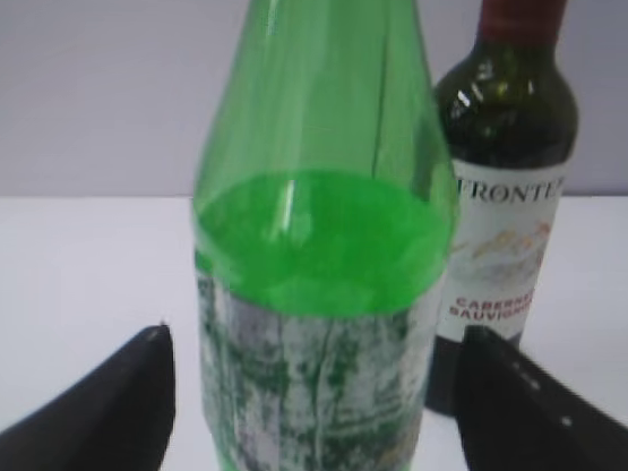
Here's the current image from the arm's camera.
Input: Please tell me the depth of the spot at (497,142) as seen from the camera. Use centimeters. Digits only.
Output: 20.6
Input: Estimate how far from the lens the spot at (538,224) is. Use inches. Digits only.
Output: 9.0
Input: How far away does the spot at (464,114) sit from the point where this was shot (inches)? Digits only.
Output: 8.2
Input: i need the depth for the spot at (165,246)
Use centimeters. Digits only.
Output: 39.4
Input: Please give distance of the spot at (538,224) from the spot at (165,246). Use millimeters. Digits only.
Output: 257
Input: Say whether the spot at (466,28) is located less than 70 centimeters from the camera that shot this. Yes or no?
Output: yes
